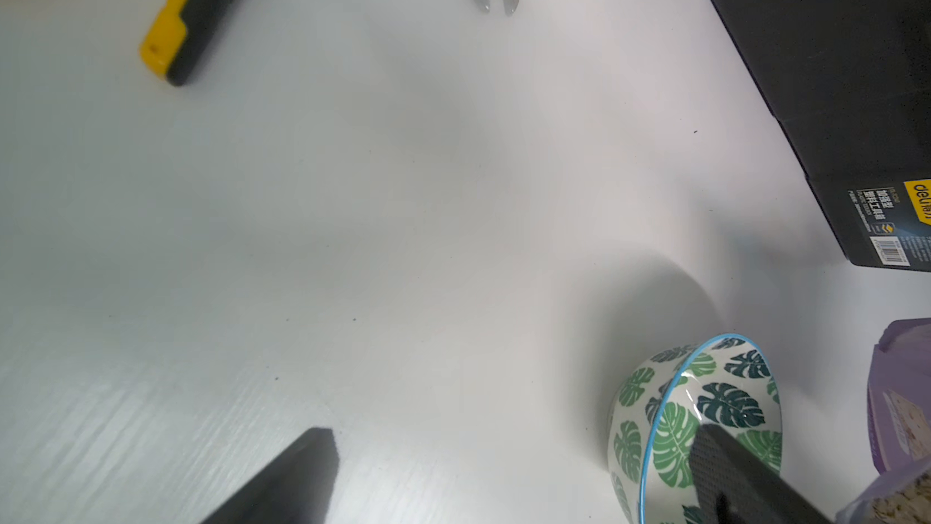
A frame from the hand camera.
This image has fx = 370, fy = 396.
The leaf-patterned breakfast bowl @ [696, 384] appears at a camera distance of 238 mm.
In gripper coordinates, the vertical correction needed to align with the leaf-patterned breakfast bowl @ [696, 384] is 103 mm down.
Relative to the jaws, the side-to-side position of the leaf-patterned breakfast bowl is 118 mm to the right.
